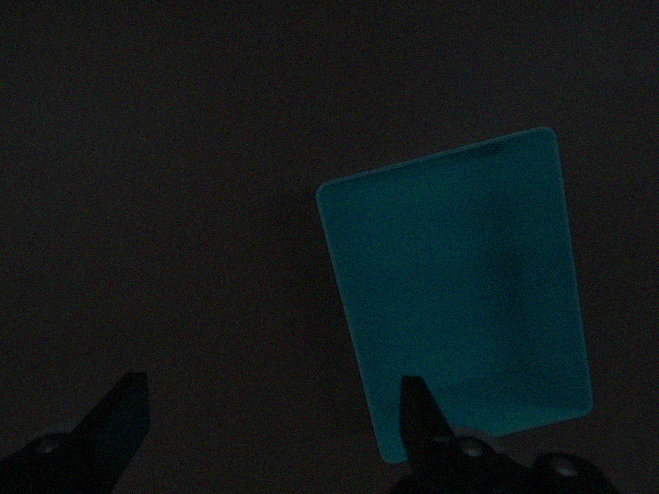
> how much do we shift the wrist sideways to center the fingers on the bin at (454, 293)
right 7.9 inches
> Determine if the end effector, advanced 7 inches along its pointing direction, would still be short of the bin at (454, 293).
yes
